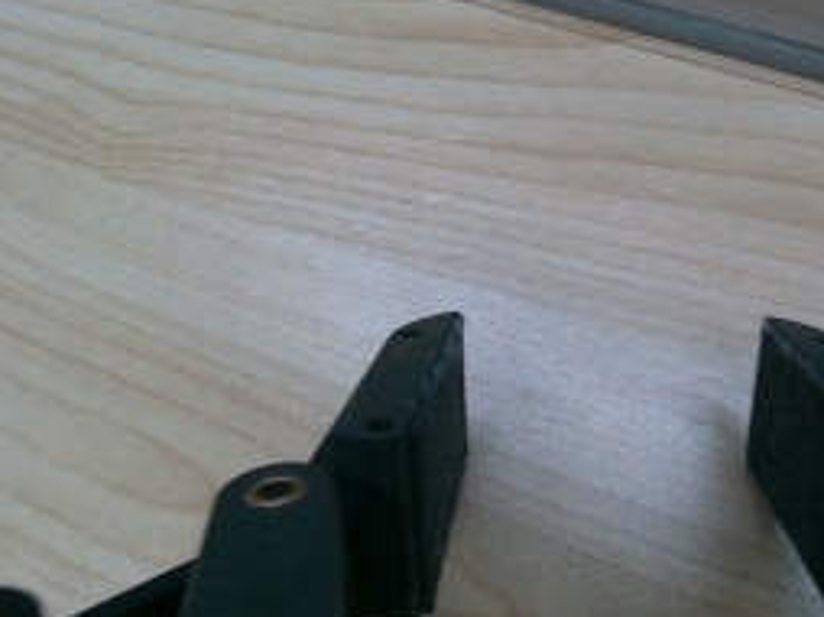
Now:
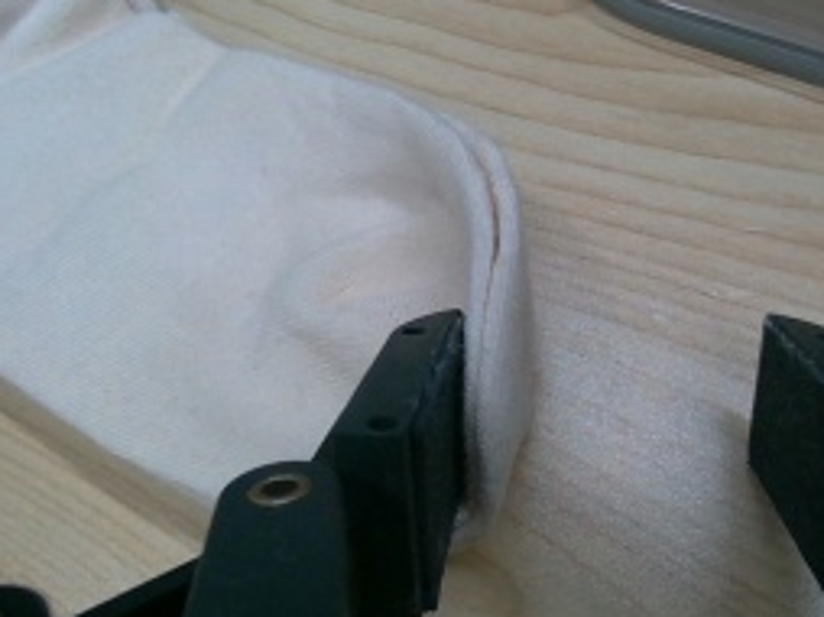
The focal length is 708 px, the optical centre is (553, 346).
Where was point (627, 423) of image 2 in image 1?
[324, 324]
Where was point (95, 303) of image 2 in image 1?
out of view
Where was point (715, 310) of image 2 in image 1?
[413, 214]
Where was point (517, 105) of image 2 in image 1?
[233, 40]
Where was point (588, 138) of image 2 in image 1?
[302, 66]
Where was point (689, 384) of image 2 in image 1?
[384, 283]
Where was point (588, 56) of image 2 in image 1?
out of view
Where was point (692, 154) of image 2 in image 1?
[401, 74]
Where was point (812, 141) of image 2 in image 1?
[515, 53]
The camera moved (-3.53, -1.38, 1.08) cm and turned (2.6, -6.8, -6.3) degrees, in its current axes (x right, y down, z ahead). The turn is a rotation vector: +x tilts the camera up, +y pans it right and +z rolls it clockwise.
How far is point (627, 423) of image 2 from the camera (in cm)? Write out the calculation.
Same point in image 1: (324, 324)
Lens distortion: small
With the camera's turn undone = (324, 324) rotated by (-2.6, 6.8, 6.3) degrees = (416, 337)
Parallax in x = 416 - 627 = -211 px
Pixels from centre = 416 - 553 = -137 px
Depth = (focal length · move right - pixels from centre · move ahead) / parallax = (708 · (-3.53) - (-137) · 1.08) / (-211) = (-2499.24 - (-147.96)) / (-211) = -2351.28 / (-211) = 11.1 cm
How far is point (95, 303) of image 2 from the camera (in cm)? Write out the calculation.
Same point in image 1: out of view, so can't triangulate
Depth by eye ≈ 11.2 cm
